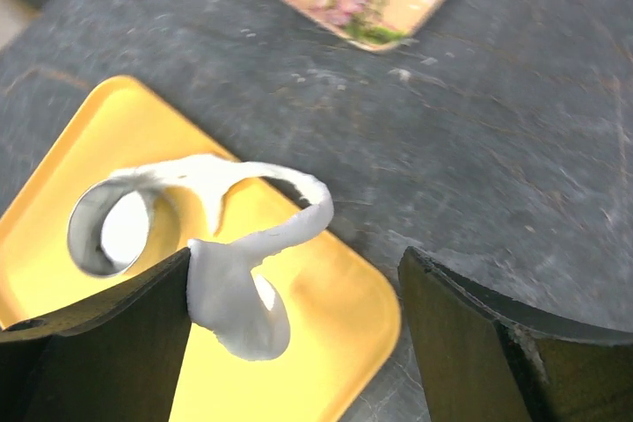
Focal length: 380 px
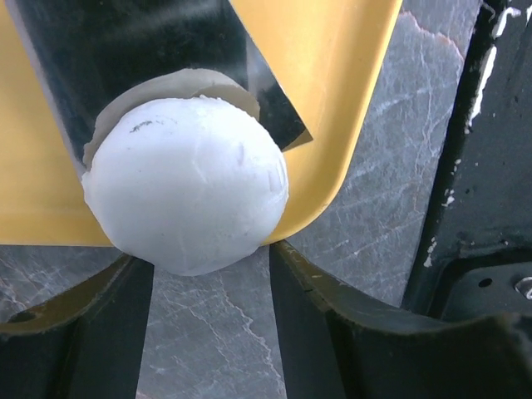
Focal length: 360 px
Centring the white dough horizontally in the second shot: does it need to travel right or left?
right
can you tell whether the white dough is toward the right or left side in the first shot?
left
